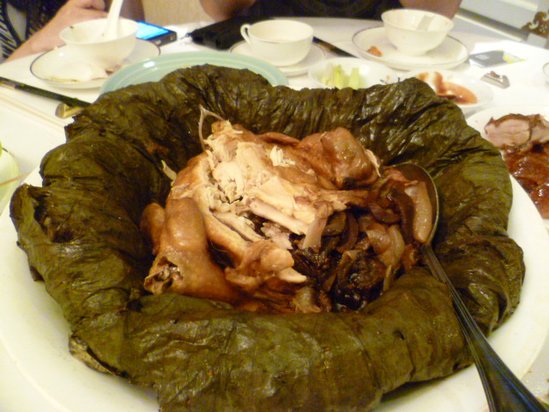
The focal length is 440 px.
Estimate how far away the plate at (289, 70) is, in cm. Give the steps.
Endpoints: (230, 51), (326, 53)
Real size ≈ 14.5 cm
Size in the image = √((326 - 230)² + (53 - 51)²) = 96 px
Distance from the camera = focal length · real size / size in the image = 440 · 14.5 / 96 = 66.5 cm
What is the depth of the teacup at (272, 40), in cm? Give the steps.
Endpoints: (241, 34), (313, 34)
Real size ≈ 10.8 cm
Size in the image = 313 - 241 = 72 px
Distance from the camera = focal length · real size / size in the image = 440 · 10.8 / 72 = 66.0 cm
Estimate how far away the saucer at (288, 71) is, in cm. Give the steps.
Endpoints: (230, 51), (326, 53)
Real size ≈ 14.6 cm
Size in the image = √((326 - 230)² + (53 - 51)²) = 96 px
Distance from the camera = focal length · real size / size in the image = 440 · 14.6 / 96 = 66.9 cm
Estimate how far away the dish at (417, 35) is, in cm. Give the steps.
Endpoints: (383, 25), (453, 25)
Real size ≈ 11.1 cm
Size in the image = 453 - 383 = 70 px
Distance from the camera = focal length · real size / size in the image = 440 · 11.1 / 70 = 69.8 cm
